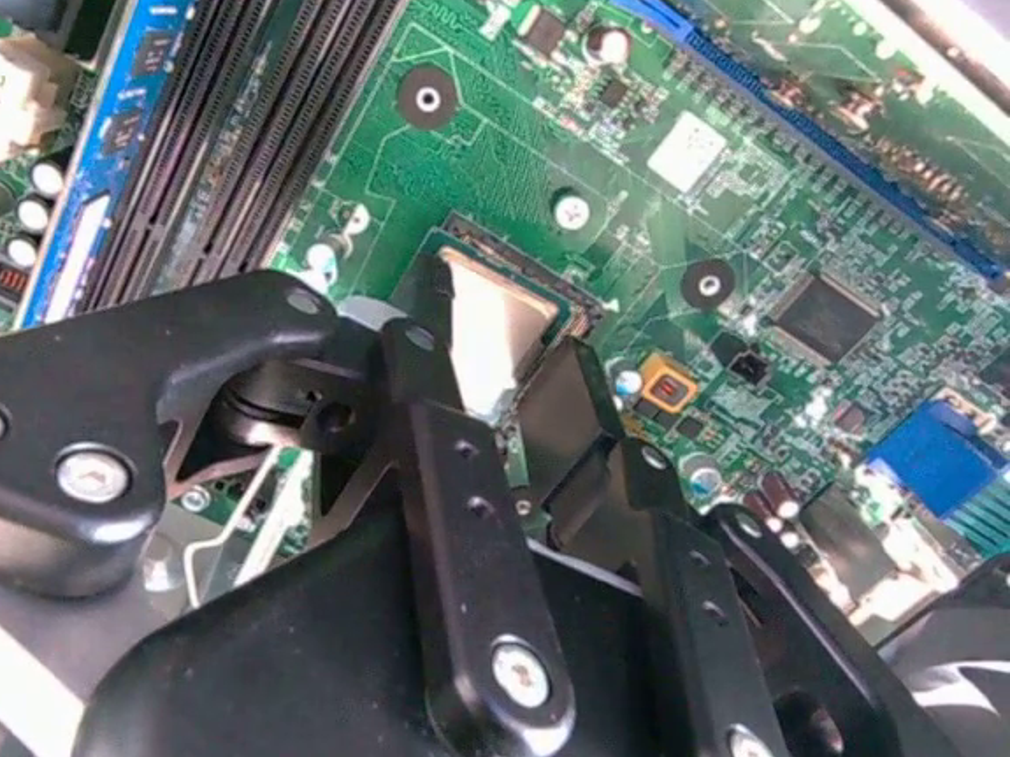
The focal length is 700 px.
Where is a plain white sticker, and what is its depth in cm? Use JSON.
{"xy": [691, 146], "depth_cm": 14.4}
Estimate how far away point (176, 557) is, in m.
0.205
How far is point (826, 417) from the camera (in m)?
0.176
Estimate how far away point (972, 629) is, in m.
0.130
